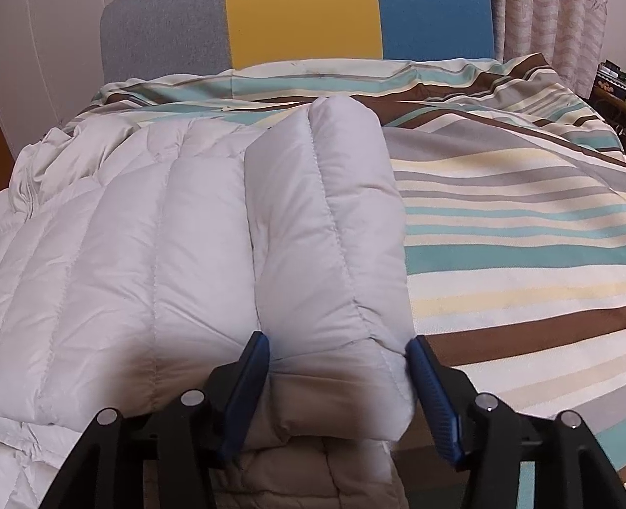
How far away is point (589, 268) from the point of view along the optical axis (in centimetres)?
13.7

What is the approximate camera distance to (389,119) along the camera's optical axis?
0.246 meters

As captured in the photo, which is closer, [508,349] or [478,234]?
[508,349]

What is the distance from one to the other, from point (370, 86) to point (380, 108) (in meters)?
0.471

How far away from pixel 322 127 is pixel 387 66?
2.243ft

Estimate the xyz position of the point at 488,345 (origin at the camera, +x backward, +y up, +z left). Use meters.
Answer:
(-0.118, -0.040, -0.078)

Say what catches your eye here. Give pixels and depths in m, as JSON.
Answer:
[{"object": "pale grey quilted puffer jacket", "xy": [113, 253], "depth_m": 0.116}, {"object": "striped duvet", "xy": [560, 243], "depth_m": 0.153}]

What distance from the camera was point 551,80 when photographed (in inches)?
18.95

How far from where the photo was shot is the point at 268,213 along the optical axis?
5.14 inches

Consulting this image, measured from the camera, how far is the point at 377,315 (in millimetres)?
107

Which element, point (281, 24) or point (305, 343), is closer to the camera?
point (305, 343)

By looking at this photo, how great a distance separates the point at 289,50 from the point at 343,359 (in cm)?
75.9

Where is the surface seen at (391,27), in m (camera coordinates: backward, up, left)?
(-0.615, 0.587, -0.188)

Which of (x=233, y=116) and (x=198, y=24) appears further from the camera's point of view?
(x=198, y=24)

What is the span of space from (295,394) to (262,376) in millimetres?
13

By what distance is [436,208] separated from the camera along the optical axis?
0.177 m

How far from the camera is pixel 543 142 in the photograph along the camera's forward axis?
0.693ft

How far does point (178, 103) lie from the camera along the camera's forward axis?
545 millimetres
